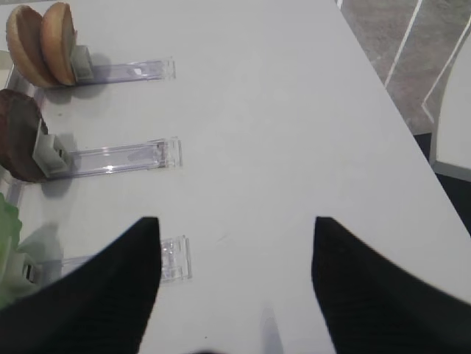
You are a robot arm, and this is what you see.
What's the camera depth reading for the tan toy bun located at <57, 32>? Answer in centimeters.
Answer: 39.5 cm
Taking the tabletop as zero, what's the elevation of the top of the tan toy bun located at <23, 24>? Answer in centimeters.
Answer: 10.1 cm
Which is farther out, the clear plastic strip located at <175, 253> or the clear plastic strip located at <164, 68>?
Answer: the clear plastic strip located at <164, 68>
